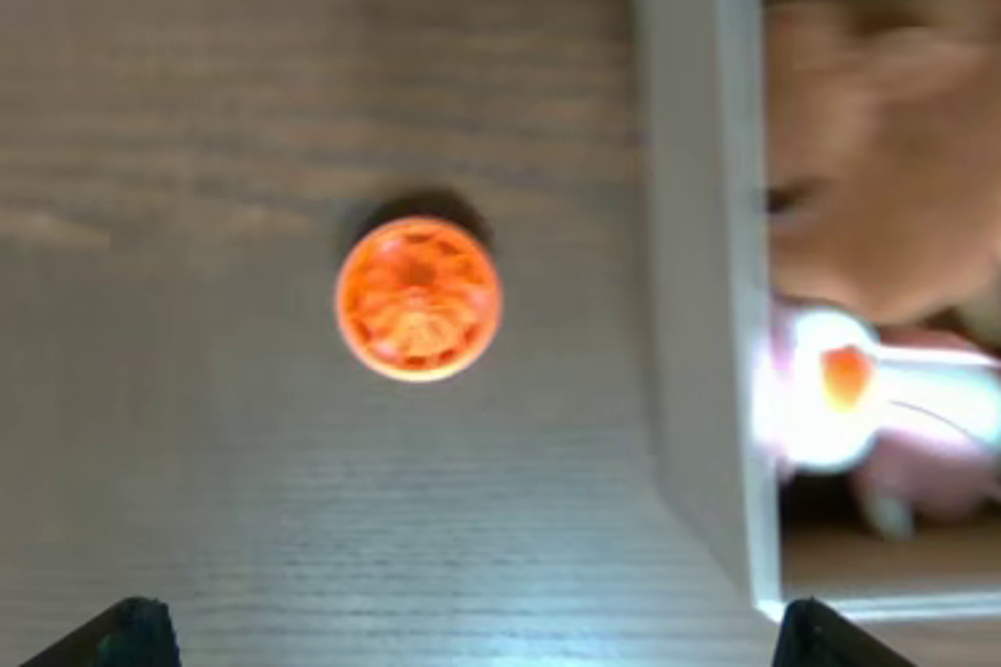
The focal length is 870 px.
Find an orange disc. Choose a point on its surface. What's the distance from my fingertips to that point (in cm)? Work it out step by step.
Where the fingertips would meet: pixel (448, 646), depth ≈ 9.5 cm
Orange disc: pixel (418, 298), depth ≈ 27.5 cm
Ahead = object depth − fingertip depth = 27.5 − 9.5 = 18.0 cm
Right of the fingertips ≈ -1.1 cm
Down from the fingertips ≈ -4.6 cm
Straight-line distance = √(ahead² + right² + down²) = √(18.0² + (-1.1)² + (-4.6)²) = 18.6 cm
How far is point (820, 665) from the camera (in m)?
0.085
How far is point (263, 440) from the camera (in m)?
0.305
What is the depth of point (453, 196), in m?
0.299
